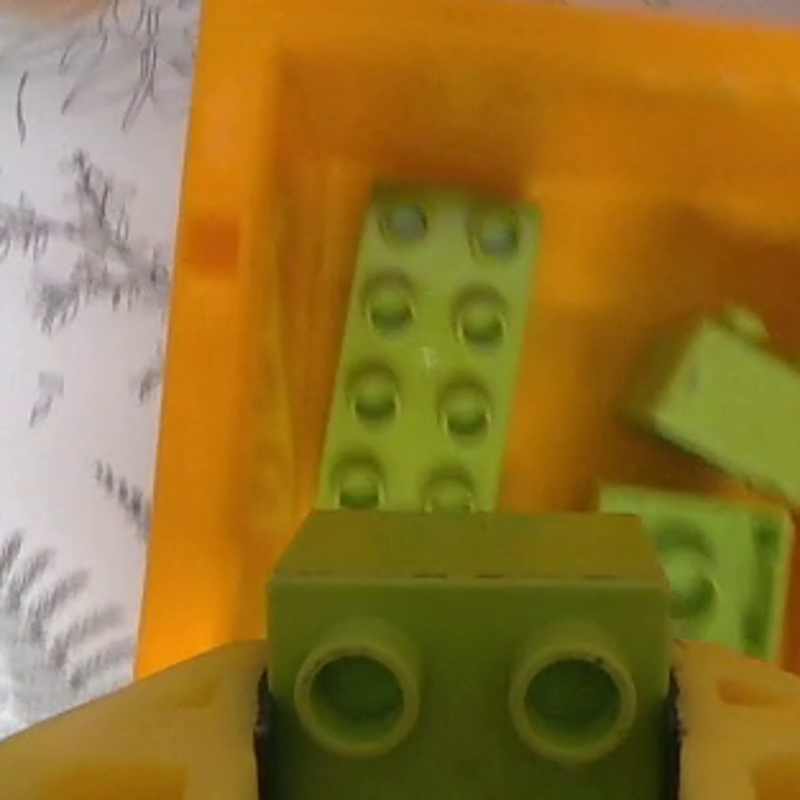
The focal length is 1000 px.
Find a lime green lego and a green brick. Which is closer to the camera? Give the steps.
Lime green lego: pixel (469, 742), depth ~ 7.7 cm
Green brick: pixel (775, 423), depth ~ 16.7 cm
Comparison: 7.7 < 16.7
Closer: lime green lego
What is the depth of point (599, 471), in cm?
19.6
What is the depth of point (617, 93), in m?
0.127
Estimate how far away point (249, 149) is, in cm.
11.9
